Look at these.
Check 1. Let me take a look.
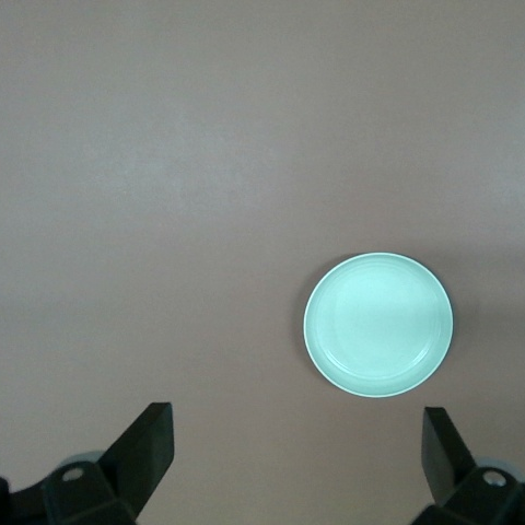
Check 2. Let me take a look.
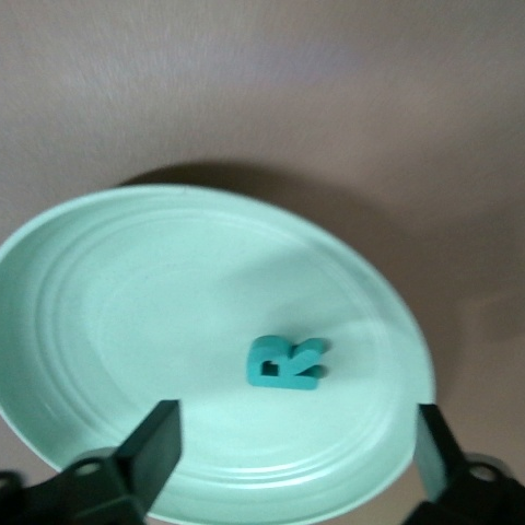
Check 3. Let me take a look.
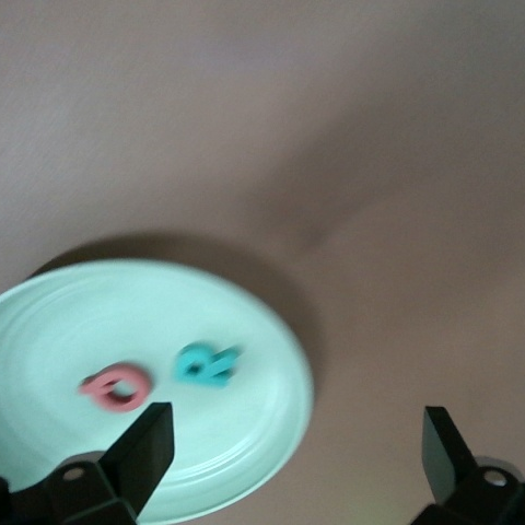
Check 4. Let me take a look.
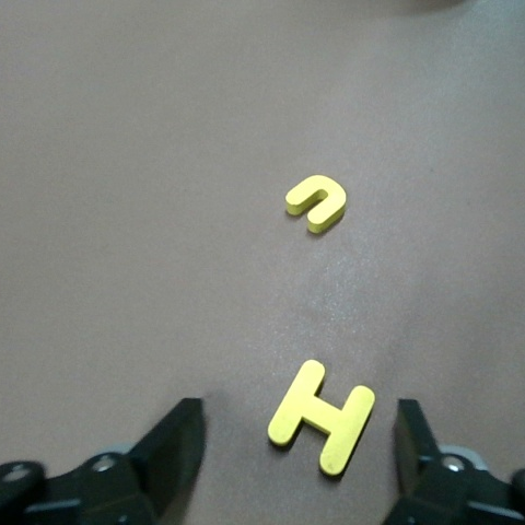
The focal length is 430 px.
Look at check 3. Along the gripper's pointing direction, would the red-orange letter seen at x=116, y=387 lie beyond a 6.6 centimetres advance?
yes

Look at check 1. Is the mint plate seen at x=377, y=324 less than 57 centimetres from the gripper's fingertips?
yes

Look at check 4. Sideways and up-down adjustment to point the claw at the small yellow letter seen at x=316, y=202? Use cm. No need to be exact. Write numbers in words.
right: one centimetre and up: nine centimetres

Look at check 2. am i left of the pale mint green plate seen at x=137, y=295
no

